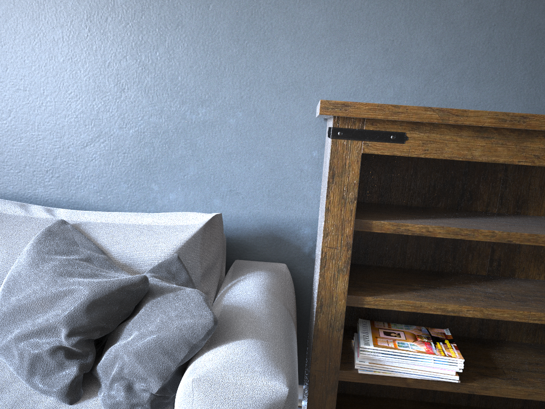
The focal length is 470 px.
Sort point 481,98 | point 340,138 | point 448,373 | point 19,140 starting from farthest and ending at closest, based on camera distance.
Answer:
point 19,140 → point 481,98 → point 448,373 → point 340,138

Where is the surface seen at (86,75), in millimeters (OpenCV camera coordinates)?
(-684, -500, 1735)

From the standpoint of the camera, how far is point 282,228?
5.85ft

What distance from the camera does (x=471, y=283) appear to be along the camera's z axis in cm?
160

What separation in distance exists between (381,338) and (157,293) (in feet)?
2.42

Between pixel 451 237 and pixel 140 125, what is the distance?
115 centimetres

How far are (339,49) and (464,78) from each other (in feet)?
1.46

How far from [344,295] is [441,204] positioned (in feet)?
1.86

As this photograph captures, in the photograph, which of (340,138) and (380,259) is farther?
(380,259)

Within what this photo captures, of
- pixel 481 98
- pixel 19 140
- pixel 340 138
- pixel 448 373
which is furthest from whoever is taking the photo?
pixel 19 140

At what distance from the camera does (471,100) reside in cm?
165

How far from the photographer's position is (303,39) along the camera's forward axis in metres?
1.66

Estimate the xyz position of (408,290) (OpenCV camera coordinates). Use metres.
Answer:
(0.43, 0.25, 1.49)

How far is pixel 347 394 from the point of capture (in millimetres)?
1833

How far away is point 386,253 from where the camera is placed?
5.66 ft

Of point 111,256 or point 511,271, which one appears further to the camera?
point 511,271

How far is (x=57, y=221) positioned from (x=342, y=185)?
89cm

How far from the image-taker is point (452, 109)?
1.21 meters

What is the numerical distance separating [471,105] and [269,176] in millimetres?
756

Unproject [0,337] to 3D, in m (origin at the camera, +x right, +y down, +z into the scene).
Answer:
(-0.71, 0.32, 1.22)

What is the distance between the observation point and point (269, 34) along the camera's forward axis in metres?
1.66

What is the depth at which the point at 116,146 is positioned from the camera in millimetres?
1773

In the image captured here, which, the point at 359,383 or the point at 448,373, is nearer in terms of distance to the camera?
the point at 448,373
